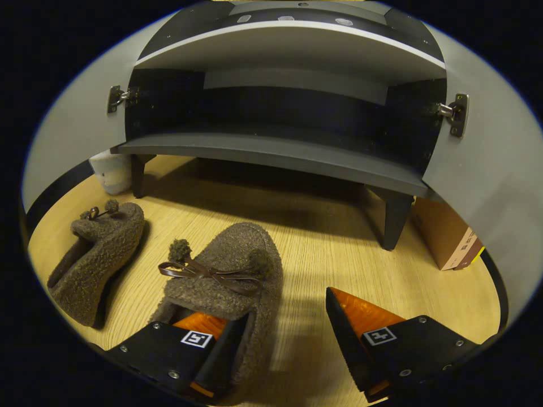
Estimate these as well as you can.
Question: distance from camera to the bottom shelf at column 274, row 150? Tell me briefly.
Answer: Estimated at 7.7 inches.

Question: What's the range from the camera to point column 248, row 97? Answer in a sentence.
Answer: Point column 248, row 97 sits about 15.5 inches away.

Question: Which of these is closer to the viewer: point column 222, row 190 or point column 139, row 265? Tell me briefly.
Answer: Closer: point column 139, row 265

Question: Tell me by how much point column 281, row 187 is farther from the camera than point column 280, row 142. Tell me briefly.
Answer: Roughly 5.5 inches.

Question: Could you estimate how far point column 380, row 144 is from the camera? Tell me briefly.
Answer: Approximately 12.9 inches.

Question: What's the distance to point column 212, row 213 from the camera position? Tell me briefly.
Answer: 11.3 inches.

